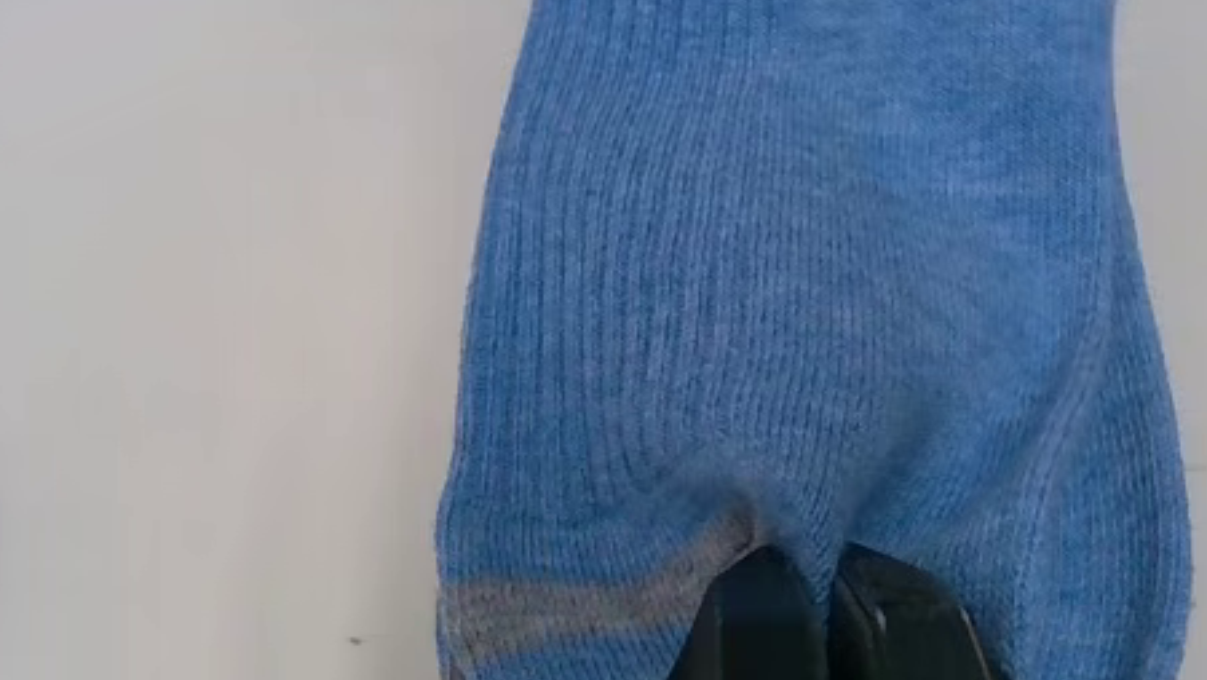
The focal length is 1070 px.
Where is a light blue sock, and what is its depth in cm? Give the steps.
Location: (806, 290)
Edges: (464, 373), (1162, 373)
Span in pixels = 1162 − 464 = 698 px
Actual span ≈ 7.7 cm
Depth = focal length × actual span ÷ span in pixels = 1070 × 7.7 ÷ 698 = 11.8 cm
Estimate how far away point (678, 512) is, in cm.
10.4
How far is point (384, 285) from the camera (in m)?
0.153
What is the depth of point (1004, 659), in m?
0.094
